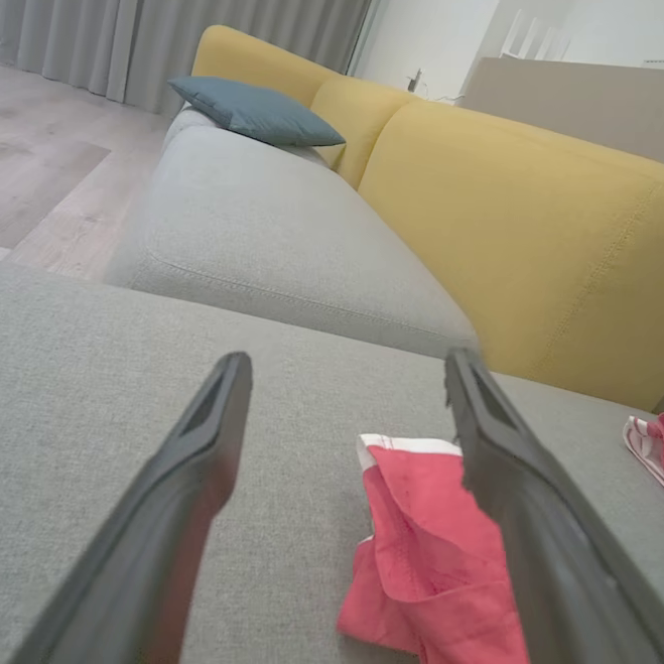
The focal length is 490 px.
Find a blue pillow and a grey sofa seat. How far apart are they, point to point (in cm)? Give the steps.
Blue pillow: pixel (252, 111), depth ≈ 159.3 cm
Grey sofa seat: pixel (257, 239), depth ≈ 70.8 cm
Difference in the image plane ≈ 59.5 cm
Depth difference = 159.3 - 70.8 = 88.5 cm
Total distance = √(difference in the image plane² + depth difference²) = √(59.5² + 88.5²) = 106.6 cm
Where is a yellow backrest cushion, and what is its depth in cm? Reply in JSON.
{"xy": [583, 249], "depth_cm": 70.8}
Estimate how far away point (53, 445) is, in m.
0.249
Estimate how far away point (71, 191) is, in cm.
157.1
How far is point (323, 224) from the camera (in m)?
0.894
